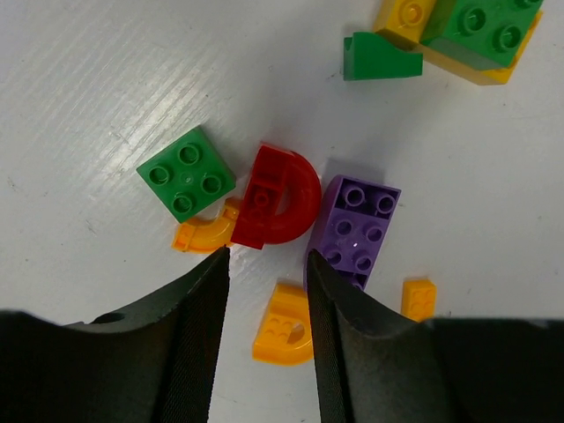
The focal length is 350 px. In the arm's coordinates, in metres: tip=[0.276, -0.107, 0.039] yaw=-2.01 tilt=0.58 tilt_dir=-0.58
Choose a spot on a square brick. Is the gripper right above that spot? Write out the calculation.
Square brick: at (185, 174)
Going straight down, the gripper lands at: (265, 236)
Error right in the image ≈ -0.036 m
Error up in the image ≈ 0.032 m
Image right, in the arm's axes = (cos(yaw), sin(yaw)) = (cos(-2.01), sin(-2.01)) = (-0.425, -0.905)
Image up, in the arm's axes = (-sin(yaw), cos(yaw)) = (0.905, -0.425)
Move = error right · image right + error up · image up = -0.036 · (-0.425, -0.905) + 0.032 · (0.905, -0.425) = (0.044, 0.019) m
New position = tip + move = (0.276, -0.107) + (0.044, 0.019) = (0.320, -0.088) m
Length of the move = √(0.044² + 0.019²) = 0.048 m
Lined up (within 0.02 m)? 0.048 ≥ 0.02, so no
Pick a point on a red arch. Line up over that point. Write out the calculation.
Red arch: at (277, 203)
Going straight down, the gripper lands at: (265, 236)
Error right in the image ≈ 0.006 m
Error up in the image ≈ 0.018 m
Image right, in the arm's axes = (cos(yaw), sin(yaw)) = (cos(-2.01), sin(-2.01)) = (-0.425, -0.905)
Image up, in the arm's axes = (-sin(yaw), cos(yaw)) = (0.905, -0.425)
Move = error right · image right + error up · image up = 0.006 · (-0.425, -0.905) + 0.018 · (0.905, -0.425) = (0.014, -0.013) m
New position = tip + move = (0.276, -0.107) + (0.014, -0.013) = (0.290, -0.120) m
Length of the move = √(0.014² + (-0.013)²) = 0.019 m
Lined up before moving (within 0.02 m)? 0.019 < 0.02, so yes
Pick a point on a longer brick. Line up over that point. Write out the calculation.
Longer brick: at (356, 228)
Going straight down, the gripper lands at: (265, 236)
Error right in the image ≈ 0.045 m
Error up in the image ≈ 0.005 m
Image right, in the arm's axes = (cos(yaw), sin(yaw)) = (cos(-2.01), sin(-2.01)) = (-0.425, -0.905)
Image up, in the arm's axes = (-sin(yaw), cos(yaw)) = (0.905, -0.425)
Move = error right · image right + error up · image up = 0.045 · (-0.425, -0.905) + 0.005 · (0.905, -0.425) = (-0.015, -0.043) m
New position = tip + move = (0.276, -0.107) + (-0.015, -0.043) = (0.261, -0.150) m
Length of the move = √((-0.015)² + (-0.043)²) = 0.046 m
Lined up before moving (within 0.02 m)? 0.046 ≥ 0.02, so no
